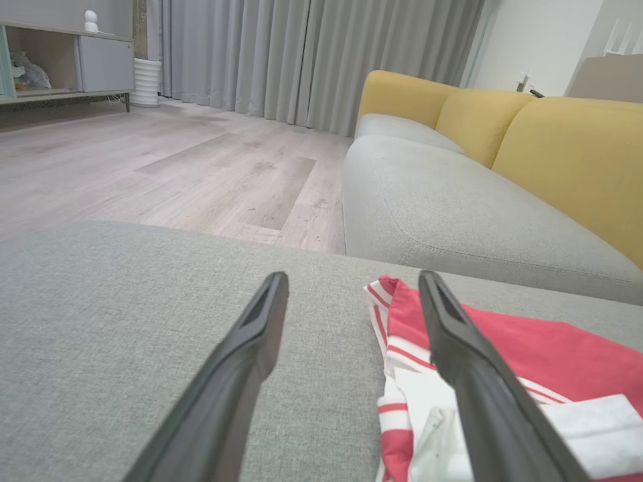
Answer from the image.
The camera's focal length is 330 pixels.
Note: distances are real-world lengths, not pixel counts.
Going straight from the point at column 433, row 179 to the point at column 18, row 178 covers 1.5 m.
The distance from the camera to the point at column 459, row 69 is 3.1 m.
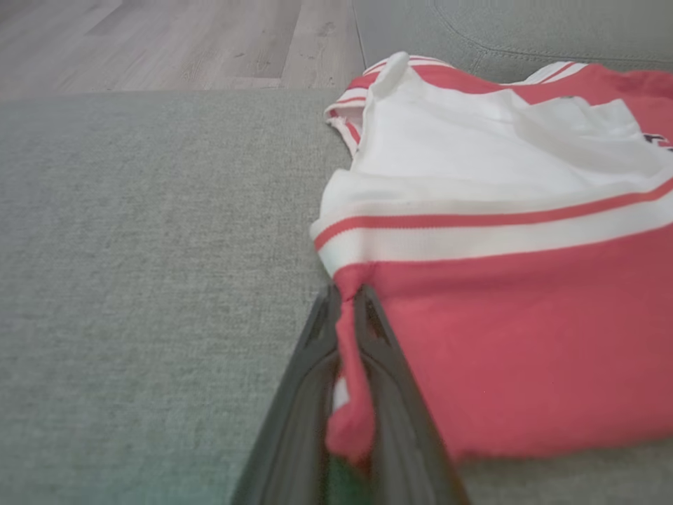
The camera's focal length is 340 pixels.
Going straight from the point at column 540, row 341 to the point at column 151, row 383 covers 0.1 m.
The distance from the camera to the point at column 634, row 261 is 0.1 m.
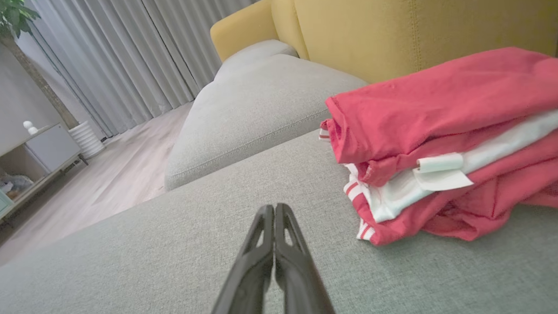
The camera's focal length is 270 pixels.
Going straight from the point at column 307, row 71 to the point at column 145, row 8 covers 3.2 m.
The distance from the camera to the point at column 422, row 48 is 0.5 m.
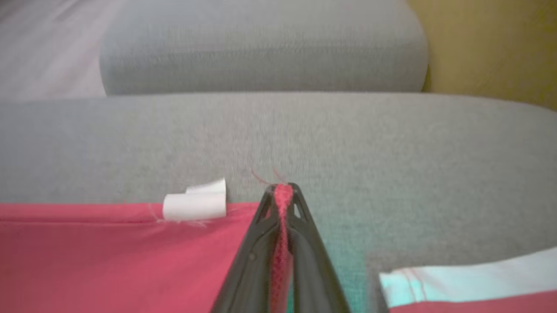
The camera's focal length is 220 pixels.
Going straight from the point at column 499, row 147 to the point at column 233, row 221 covers 0.2 m.
